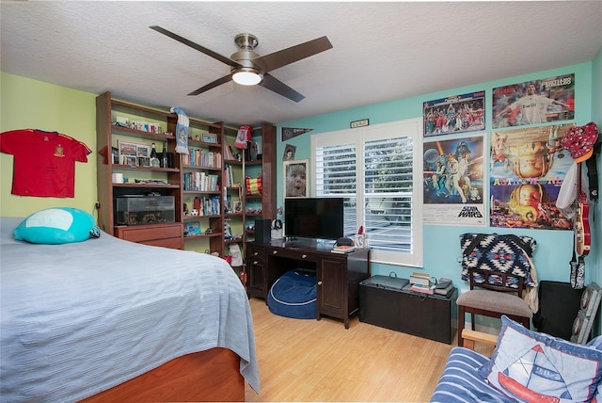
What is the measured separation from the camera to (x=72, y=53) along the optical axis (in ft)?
7.36

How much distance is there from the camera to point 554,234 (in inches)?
102

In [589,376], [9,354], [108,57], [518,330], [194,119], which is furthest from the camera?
[194,119]

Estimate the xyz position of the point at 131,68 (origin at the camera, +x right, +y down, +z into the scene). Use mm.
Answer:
(-1479, -1159, 2506)

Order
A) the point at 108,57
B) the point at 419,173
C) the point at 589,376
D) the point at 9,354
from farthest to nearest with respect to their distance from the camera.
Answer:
the point at 419,173 → the point at 108,57 → the point at 589,376 → the point at 9,354

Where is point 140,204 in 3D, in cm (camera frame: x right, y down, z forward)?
(-182, 4, 327)

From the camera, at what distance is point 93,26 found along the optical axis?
1908 millimetres

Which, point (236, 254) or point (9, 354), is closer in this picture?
point (9, 354)

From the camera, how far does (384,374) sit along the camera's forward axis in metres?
2.24

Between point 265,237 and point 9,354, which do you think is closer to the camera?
point 9,354

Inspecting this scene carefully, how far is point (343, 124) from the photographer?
3807 millimetres

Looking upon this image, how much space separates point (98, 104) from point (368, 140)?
308cm

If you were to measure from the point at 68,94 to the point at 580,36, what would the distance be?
4477mm

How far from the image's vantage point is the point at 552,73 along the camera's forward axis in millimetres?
2590

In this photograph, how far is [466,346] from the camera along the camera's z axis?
2.00m

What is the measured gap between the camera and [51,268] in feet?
4.91

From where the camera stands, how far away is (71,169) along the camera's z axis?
117 inches

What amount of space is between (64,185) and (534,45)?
435 cm

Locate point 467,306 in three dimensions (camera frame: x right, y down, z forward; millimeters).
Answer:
(1394, 881, 2416)

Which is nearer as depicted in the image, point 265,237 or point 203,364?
point 203,364

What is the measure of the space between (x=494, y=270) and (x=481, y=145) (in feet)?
4.05

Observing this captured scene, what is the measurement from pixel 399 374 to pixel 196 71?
305 cm

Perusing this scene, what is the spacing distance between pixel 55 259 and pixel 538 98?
4004mm
